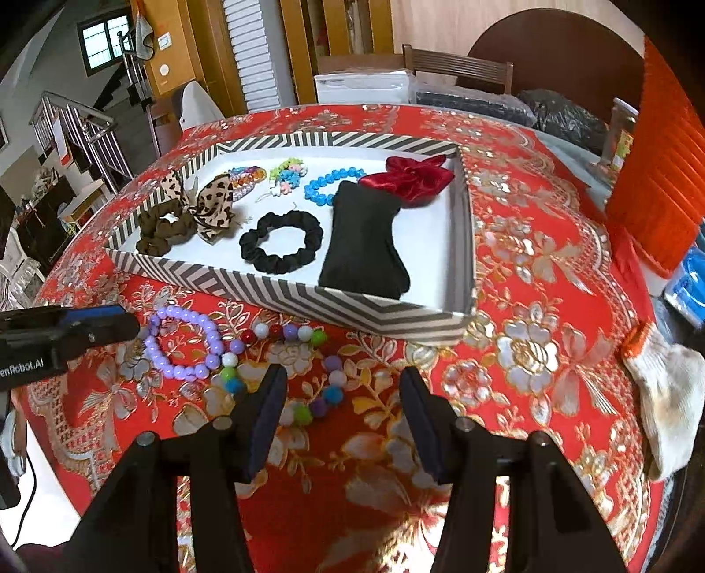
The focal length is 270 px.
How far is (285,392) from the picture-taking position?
110 millimetres

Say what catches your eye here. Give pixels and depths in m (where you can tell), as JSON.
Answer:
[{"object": "red bow", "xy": [410, 176], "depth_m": 0.214}, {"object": "black pouch", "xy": [365, 238], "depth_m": 0.151}, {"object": "purple bead bracelet", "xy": [183, 348]}, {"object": "striped tray", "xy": [308, 304], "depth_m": 0.146}, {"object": "black scrunchie", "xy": [282, 247], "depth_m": 0.208}, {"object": "white sock-like cloth", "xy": [665, 396]}]

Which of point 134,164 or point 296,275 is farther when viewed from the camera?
point 134,164

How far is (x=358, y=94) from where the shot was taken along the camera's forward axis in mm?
560

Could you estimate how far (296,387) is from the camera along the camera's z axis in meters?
0.141

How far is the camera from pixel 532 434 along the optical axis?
0.063 m

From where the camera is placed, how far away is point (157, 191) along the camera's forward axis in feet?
0.828

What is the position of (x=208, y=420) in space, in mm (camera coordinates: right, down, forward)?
(-76, 68, 131)

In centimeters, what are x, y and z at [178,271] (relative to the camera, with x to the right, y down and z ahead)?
(-11.5, -2.1, 16.7)

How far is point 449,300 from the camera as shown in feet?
0.523

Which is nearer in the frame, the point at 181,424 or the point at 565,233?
the point at 181,424

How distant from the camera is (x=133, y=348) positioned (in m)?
0.165

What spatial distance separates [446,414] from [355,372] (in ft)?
0.223

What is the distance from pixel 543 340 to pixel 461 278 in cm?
7.2

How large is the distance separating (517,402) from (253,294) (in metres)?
0.167

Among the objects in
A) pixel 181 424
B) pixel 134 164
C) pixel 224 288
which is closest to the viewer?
pixel 181 424

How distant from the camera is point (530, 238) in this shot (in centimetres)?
19.3

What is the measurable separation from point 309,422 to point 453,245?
157 millimetres
